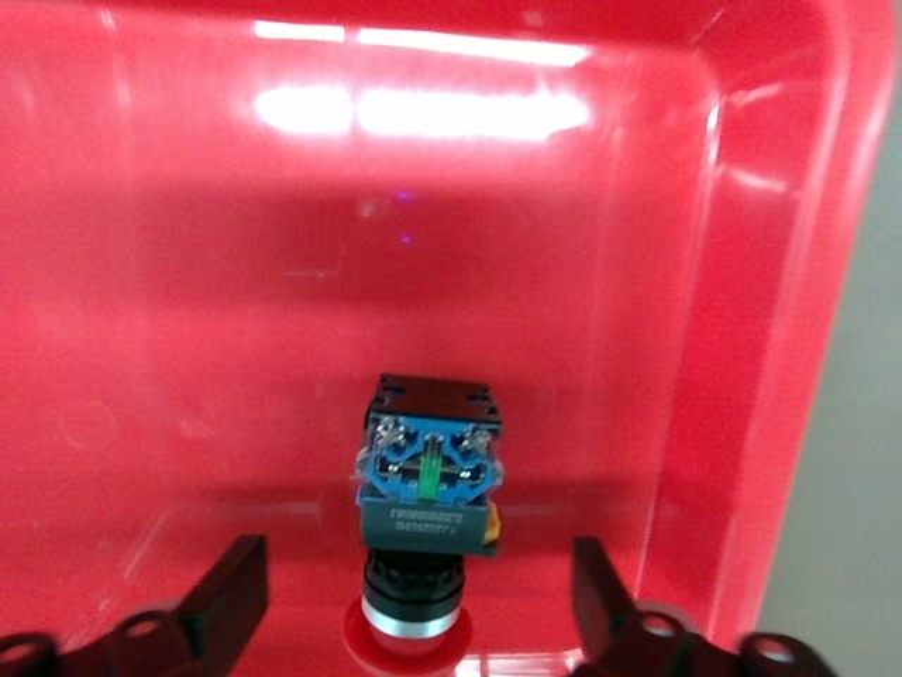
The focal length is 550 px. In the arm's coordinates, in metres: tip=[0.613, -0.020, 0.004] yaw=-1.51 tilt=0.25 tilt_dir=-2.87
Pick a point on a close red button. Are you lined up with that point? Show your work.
Close red button: at (424, 487)
Going straight down, the gripper lands at: (421, 551)
Gap right in the picture ~ 0.003 m
Gap up in the picture ~ 0.036 m
Picture right, in the arm's axes = (cos(yaw), sin(yaw)) = (cos(-1.51), sin(-1.51)) = (0.061, -0.998)
Picture up, in the arm's axes = (-sin(yaw), cos(yaw)) = (0.998, 0.061)
Move = gap right * picture right + gap up * picture up = 0.003 * (0.061, -0.998) + 0.036 * (0.998, 0.061) = (0.036, -0.001) m
Goal = tip + move = (0.613, -0.020) + (0.036, -0.001) = (0.649, -0.021) m
Length of the move = sqrt(0.036**2 + (-0.001)**2) = 0.036 m
Lined up (within 0.02 m)? 0.036 >= 0.02, so no
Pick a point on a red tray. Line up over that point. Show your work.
Red tray: at (169, 353)
Going straight down, the gripper lands at: (421, 551)
Gap right in the picture ~ -0.066 m
Gap up in the picture ~ 0.062 m
Picture right, in the arm's axes = (cos(yaw), sin(yaw)) = (cos(-1.51), sin(-1.51)) = (0.061, -0.998)
Picture up, in the arm's axes = (-sin(yaw), cos(yaw)) = (0.998, 0.061)
Move = gap right * picture right + gap up * picture up = -0.066 * (0.061, -0.998) + 0.062 * (0.998, 0.061) = (0.058, 0.070) m
Goal = tip + move = (0.613, -0.020) + (0.058, 0.070) = (0.671, 0.050) m
Length of the move = sqrt(0.058**2 + 0.070**2) = 0.091 m
Lined up before moving (within 0.02 m)? 0.091 >= 0.02, so no
